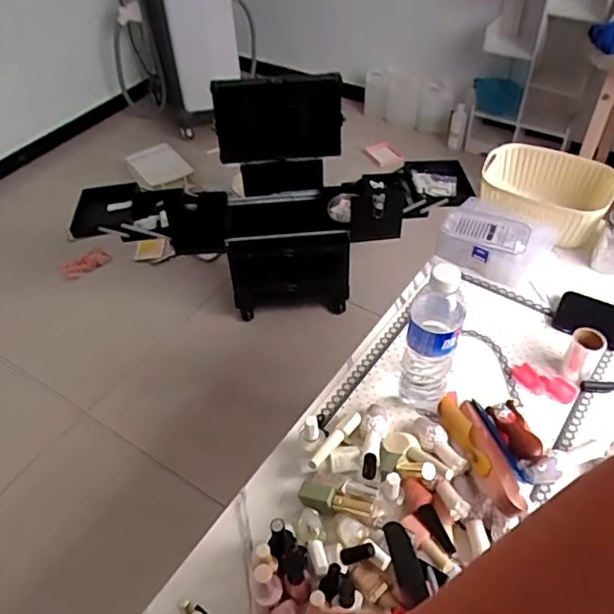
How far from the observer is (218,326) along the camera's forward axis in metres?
1.89

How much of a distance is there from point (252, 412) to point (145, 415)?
37.3cm

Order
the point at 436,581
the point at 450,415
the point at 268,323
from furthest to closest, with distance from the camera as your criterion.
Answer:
the point at 268,323
the point at 450,415
the point at 436,581

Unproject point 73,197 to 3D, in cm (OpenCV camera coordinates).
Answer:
(-89.8, -42.1, 219.2)

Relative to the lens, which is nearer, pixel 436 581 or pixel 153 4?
pixel 436 581

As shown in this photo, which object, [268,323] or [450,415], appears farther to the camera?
[268,323]

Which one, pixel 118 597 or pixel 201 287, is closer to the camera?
pixel 118 597

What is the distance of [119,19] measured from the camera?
240.4cm

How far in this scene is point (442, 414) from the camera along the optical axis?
0.72m

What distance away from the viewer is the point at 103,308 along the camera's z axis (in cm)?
194.5

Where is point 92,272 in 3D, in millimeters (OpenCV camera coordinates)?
(-759, -123, 2020)

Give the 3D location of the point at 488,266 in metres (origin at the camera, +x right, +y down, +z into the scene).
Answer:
(0.288, -0.064, 0.907)

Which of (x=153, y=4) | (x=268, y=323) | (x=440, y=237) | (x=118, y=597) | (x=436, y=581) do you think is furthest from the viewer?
(x=153, y=4)

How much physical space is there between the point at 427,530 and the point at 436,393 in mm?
187

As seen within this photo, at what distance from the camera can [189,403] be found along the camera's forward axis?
2.00 meters

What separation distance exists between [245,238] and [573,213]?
3.095 ft

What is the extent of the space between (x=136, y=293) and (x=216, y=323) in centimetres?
32.5

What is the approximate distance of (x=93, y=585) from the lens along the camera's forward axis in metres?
1.28

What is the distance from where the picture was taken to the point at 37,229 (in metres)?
2.07

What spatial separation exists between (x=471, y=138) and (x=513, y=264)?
177.2 cm

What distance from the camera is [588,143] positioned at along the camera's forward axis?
2.11 meters

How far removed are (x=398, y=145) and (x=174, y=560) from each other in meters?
1.98

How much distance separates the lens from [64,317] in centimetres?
189.7
